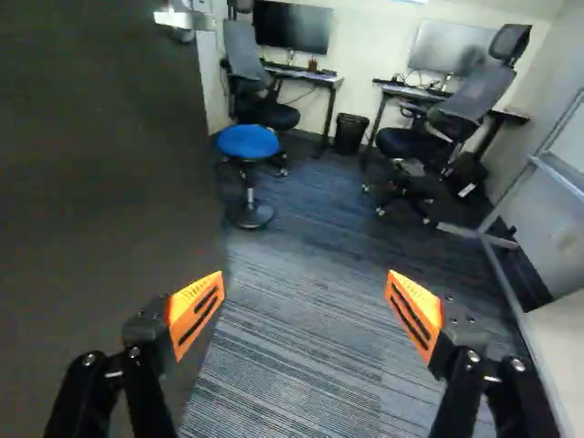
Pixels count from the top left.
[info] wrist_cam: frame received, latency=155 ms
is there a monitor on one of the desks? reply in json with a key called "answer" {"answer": "yes"}
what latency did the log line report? the log reported a latency of 155 ms.
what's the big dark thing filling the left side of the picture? it's a dark door standing open.
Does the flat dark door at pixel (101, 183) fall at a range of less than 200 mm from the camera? Nope.
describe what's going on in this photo the view looks past an open door into a small office with two desks, monitors and office chairs, plus a blue stool. the floor is covered in striped grey-blue carpet. two orange gripper fingers show at the bottom of the view.
